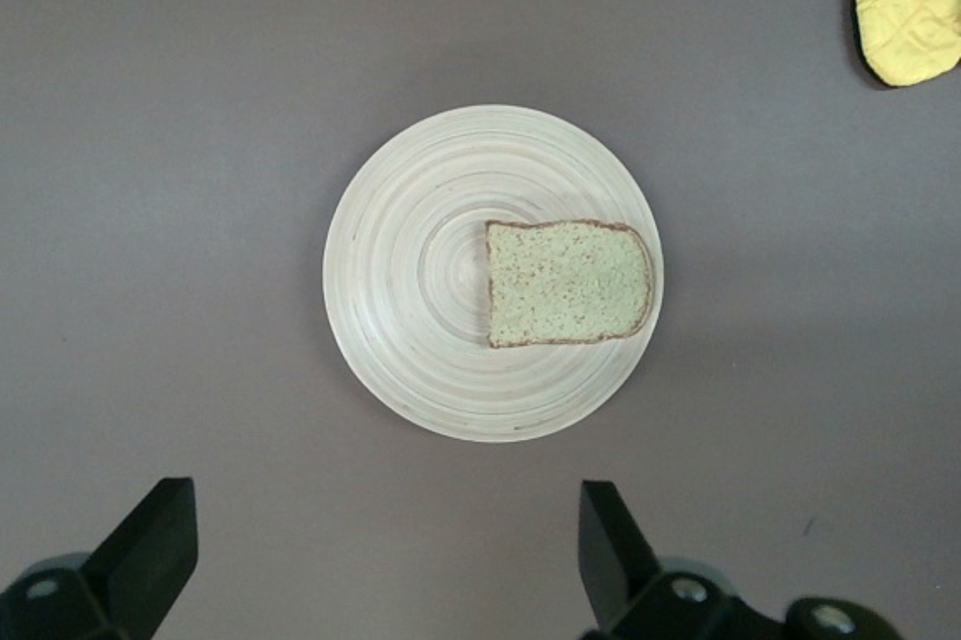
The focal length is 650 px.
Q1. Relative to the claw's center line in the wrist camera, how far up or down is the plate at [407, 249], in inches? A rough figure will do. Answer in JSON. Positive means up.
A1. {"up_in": 2}

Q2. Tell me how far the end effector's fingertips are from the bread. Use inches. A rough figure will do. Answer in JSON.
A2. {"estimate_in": 17}

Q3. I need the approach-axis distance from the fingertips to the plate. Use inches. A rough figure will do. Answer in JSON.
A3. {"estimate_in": 18}

